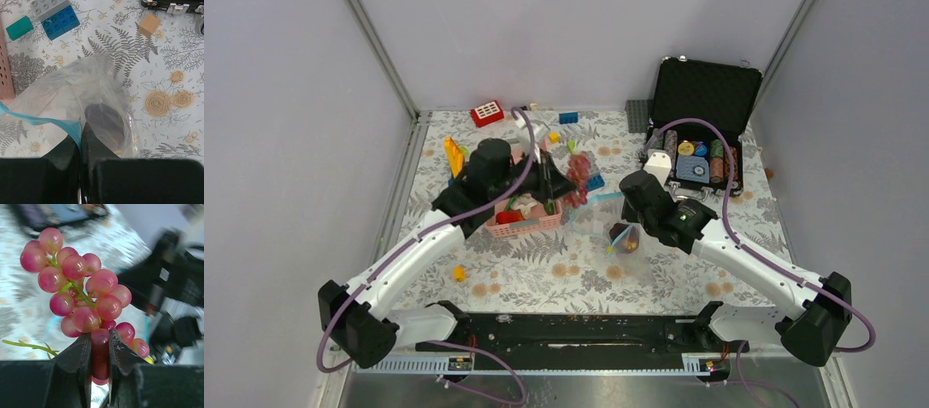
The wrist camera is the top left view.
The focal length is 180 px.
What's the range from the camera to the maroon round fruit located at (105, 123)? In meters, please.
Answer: 0.329 m
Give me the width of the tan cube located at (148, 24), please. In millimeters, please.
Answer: 27 mm
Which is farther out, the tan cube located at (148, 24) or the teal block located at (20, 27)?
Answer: the teal block
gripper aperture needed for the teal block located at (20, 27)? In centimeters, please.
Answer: 2.8 cm
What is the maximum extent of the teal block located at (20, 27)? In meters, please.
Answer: 0.052 m
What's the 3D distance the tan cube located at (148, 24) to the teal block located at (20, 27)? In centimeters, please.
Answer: 23.9 cm
